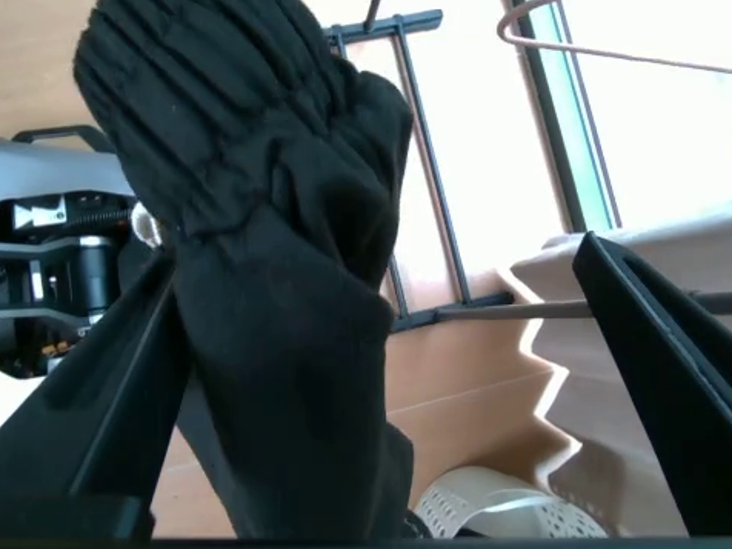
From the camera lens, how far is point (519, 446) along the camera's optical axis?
127.6 cm

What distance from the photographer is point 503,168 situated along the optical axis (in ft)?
4.340

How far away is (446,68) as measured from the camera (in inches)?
51.90

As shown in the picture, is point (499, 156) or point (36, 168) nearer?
point (36, 168)

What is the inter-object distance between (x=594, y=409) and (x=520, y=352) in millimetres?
219

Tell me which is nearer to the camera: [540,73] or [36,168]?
[36,168]

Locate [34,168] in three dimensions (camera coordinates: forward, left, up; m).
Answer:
(0.956, 0.652, 0.209)

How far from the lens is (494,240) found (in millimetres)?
1308

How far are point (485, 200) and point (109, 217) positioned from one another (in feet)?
2.932

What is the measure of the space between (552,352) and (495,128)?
0.603m

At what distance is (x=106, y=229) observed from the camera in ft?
3.253

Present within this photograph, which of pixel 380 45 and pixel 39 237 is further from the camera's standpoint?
pixel 380 45

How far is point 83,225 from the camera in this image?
97.4cm

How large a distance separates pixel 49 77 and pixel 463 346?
1238 millimetres

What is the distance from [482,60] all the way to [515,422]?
0.960 metres

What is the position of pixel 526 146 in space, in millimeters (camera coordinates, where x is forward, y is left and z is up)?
(1339, -432, 344)

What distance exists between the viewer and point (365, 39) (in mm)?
1297

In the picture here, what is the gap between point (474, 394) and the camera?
1.266 metres

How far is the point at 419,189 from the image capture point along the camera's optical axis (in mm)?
1283

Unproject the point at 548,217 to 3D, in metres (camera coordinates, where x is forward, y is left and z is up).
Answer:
(1.336, -0.488, 0.153)

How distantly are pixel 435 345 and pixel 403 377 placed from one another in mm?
115
